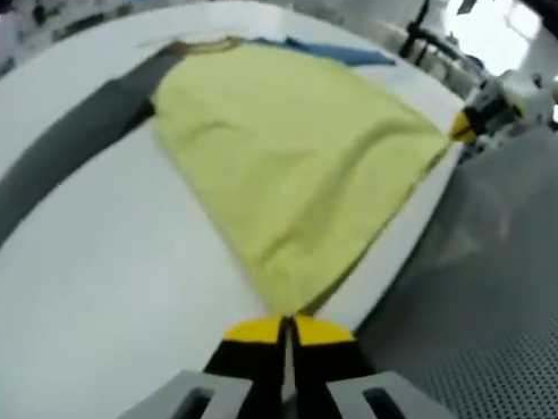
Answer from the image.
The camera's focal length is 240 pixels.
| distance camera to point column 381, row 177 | 217 millimetres |
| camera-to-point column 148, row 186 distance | 167 millimetres |
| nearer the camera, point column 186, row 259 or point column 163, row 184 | point column 186, row 259 |
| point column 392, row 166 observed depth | 232 millimetres |
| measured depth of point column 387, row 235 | 180 millimetres |
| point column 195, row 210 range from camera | 163 millimetres |
